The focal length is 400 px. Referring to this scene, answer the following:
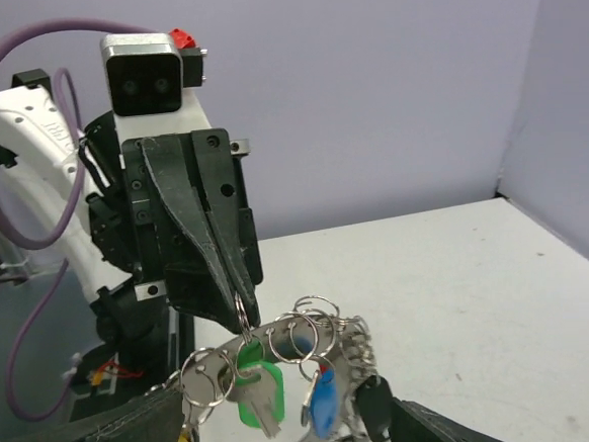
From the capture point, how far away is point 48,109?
0.405 metres

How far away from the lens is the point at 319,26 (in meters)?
0.657

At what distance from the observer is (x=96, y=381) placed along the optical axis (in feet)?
1.706

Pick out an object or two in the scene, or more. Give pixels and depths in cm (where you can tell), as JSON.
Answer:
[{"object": "keyring", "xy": [353, 348]}, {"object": "green key", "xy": [259, 388], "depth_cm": 16.2}]

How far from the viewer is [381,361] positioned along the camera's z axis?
545 mm

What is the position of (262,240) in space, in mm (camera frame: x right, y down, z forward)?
(-65, 39, 809)

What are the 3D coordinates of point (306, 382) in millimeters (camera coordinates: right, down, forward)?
(15, 213, 524)

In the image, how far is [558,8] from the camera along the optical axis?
69.3cm

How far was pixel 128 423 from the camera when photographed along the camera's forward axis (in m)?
0.092

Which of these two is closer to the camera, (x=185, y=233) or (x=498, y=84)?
(x=185, y=233)

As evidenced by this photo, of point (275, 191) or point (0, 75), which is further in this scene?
point (275, 191)

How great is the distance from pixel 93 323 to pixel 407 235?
23.11 inches

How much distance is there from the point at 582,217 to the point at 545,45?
324 mm

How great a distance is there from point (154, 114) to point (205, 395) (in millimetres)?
162

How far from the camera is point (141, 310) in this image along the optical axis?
19.06 inches

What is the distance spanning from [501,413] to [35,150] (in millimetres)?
597

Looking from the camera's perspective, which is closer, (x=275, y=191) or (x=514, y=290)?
(x=514, y=290)

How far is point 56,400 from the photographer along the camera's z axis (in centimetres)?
51.7
